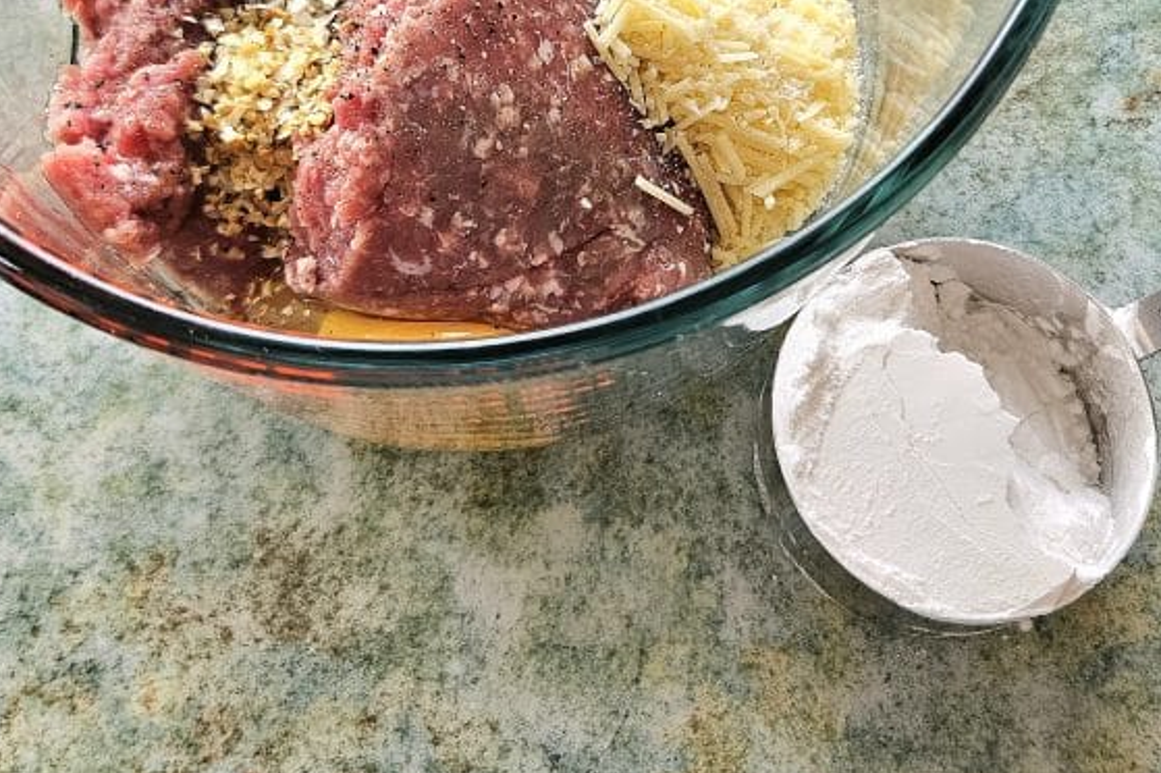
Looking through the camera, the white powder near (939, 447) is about 38.9 cm away.
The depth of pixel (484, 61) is 36.9 cm.
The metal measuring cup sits 40.5 cm from the camera.
